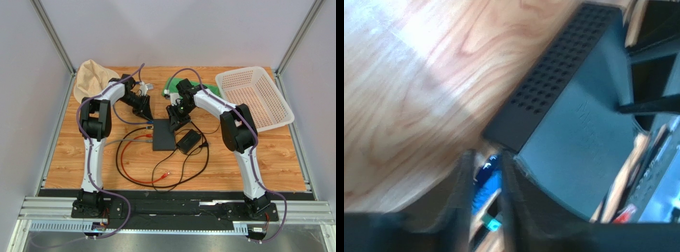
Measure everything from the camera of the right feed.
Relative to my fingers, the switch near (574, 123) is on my right.
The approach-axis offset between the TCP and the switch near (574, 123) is 1 inch.
